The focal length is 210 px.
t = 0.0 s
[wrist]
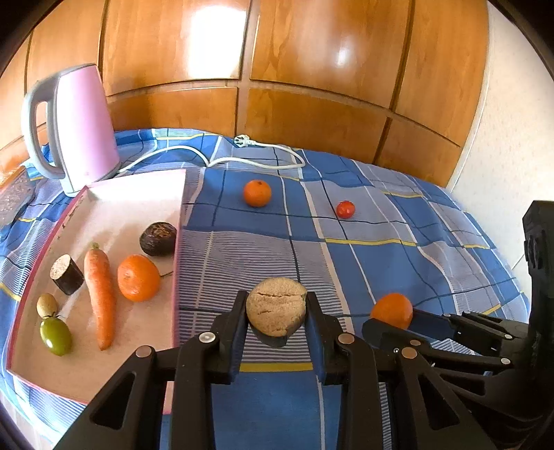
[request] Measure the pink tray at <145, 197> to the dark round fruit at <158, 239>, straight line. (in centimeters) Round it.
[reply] approximately 13 cm
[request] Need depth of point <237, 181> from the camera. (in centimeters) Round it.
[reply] approximately 32 cm
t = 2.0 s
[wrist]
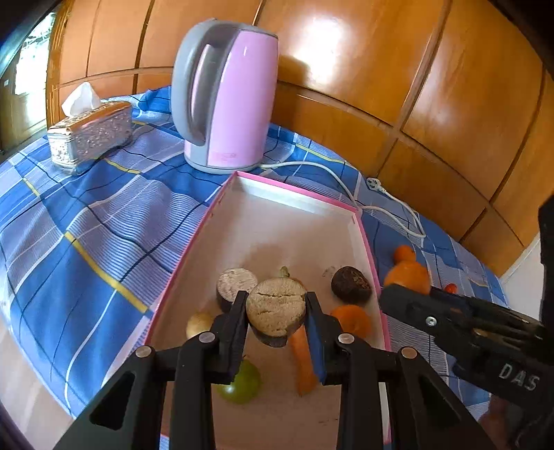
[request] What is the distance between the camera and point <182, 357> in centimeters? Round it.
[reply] approximately 6 cm
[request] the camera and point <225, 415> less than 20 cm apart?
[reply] yes
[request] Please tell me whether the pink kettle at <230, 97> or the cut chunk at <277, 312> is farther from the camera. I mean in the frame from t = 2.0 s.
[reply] the pink kettle
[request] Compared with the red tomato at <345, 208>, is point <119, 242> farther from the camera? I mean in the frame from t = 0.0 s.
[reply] no
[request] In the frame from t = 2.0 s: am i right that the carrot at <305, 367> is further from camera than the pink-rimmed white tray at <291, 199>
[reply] no
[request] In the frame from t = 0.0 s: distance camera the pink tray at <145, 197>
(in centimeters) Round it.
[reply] approximately 26 cm
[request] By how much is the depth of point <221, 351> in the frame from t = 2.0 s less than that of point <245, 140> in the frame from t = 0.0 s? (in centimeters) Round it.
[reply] 38 cm
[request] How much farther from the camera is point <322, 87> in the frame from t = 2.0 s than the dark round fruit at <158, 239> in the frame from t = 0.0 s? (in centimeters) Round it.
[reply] 19 cm
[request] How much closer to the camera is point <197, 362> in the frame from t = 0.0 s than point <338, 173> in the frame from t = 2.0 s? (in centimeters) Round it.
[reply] 38 cm
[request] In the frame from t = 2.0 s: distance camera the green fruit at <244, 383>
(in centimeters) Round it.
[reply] approximately 11 cm
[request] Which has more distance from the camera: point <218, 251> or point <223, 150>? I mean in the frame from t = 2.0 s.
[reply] point <223, 150>
